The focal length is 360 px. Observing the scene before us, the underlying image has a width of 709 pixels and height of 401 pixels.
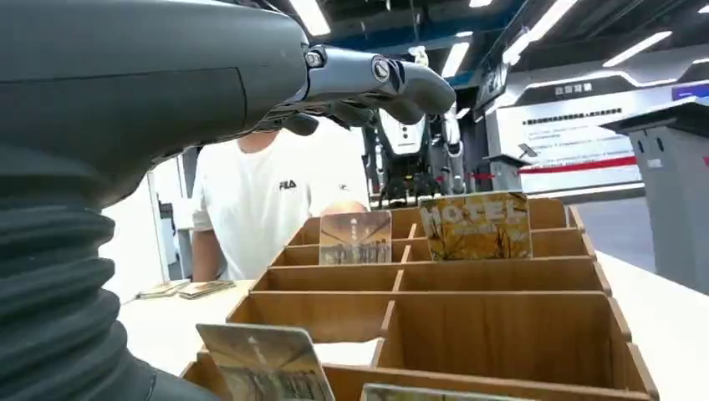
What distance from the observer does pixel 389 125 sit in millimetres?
2141
